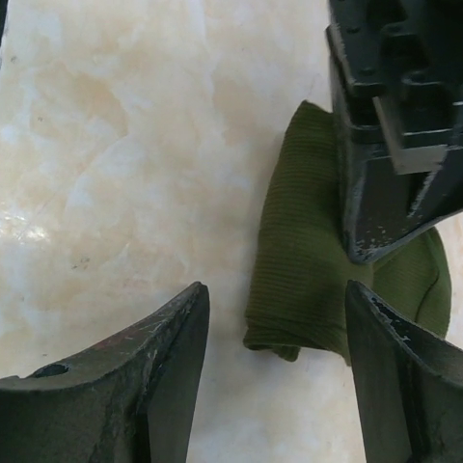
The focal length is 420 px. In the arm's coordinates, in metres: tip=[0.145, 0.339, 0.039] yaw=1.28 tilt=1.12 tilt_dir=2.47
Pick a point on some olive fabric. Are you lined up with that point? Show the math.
Olive fabric: pixel (304, 267)
Spot straight below the gripper: (257, 291)
Gap right in the picture ≈ 0.012 m
Gap up in the picture ≈ 0.009 m
Picture right, in the arm's axes = (cos(yaw), sin(yaw)) = (cos(1.28), sin(1.28)) = (0.287, 0.958)
Picture up, in the arm's axes = (-sin(yaw), cos(yaw)) = (-0.958, 0.287)
Move = gap right × picture right + gap up × picture up = 0.012 × (0.287, 0.958) + 0.009 × (-0.958, 0.287) = (-0.005, 0.014) m
New position = tip + move = (0.145, 0.339) + (-0.005, 0.014) = (0.140, 0.353) m
Distance to move = √((-0.005)² + 0.014²) = 0.015 m
Lined up (within 0.02 m)? 0.015 < 0.02, so yes
